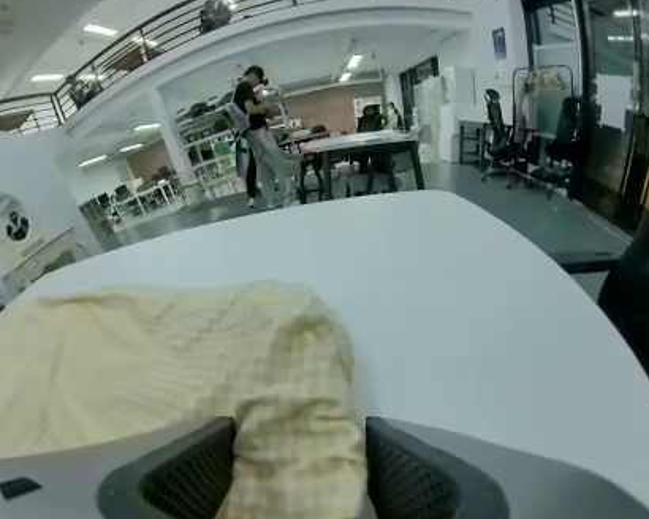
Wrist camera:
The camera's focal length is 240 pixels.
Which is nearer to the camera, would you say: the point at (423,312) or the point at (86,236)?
The point at (423,312) is closer to the camera.
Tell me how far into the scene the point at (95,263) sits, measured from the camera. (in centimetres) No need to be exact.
Its depth is about 41 centimeters.
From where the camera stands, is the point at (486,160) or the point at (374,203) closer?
The point at (374,203) is closest.
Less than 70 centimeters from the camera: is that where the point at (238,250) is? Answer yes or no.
yes
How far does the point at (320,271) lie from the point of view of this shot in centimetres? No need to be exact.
23 centimeters from the camera.
